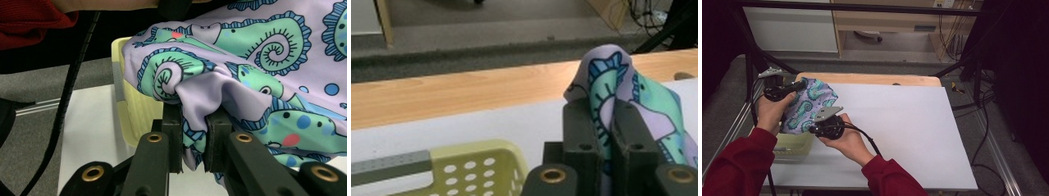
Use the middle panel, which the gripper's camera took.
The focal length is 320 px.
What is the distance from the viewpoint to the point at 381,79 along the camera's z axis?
128.7cm

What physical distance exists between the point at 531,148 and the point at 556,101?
85 millimetres

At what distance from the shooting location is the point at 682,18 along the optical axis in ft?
4.683

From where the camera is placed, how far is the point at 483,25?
163.2 centimetres

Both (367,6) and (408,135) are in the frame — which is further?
(367,6)

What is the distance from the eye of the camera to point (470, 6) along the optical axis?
1742 millimetres

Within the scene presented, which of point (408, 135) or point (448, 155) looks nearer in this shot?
point (448, 155)

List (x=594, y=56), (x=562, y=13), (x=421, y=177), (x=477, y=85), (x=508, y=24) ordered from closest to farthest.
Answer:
(x=594, y=56) < (x=421, y=177) < (x=477, y=85) < (x=508, y=24) < (x=562, y=13)

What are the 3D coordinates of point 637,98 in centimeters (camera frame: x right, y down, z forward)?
(4.8, 0.0, 13.0)

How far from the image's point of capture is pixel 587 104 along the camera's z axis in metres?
0.109

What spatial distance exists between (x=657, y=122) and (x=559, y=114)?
273 mm

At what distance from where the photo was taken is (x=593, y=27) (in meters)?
1.756

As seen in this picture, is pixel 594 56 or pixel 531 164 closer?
pixel 594 56

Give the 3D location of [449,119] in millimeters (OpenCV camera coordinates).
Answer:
(-83, 24, 374)

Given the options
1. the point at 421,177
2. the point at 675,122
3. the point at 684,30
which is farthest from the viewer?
the point at 684,30

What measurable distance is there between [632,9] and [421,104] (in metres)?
1.574

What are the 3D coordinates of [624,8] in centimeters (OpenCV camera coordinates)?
(54.0, -48.8, 167.6)

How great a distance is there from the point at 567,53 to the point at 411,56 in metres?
0.694

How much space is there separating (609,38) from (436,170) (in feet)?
5.207

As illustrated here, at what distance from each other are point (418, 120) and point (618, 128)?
0.314 meters

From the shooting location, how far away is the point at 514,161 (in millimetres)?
251

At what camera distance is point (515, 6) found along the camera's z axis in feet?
5.924

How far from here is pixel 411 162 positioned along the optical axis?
0.234 meters
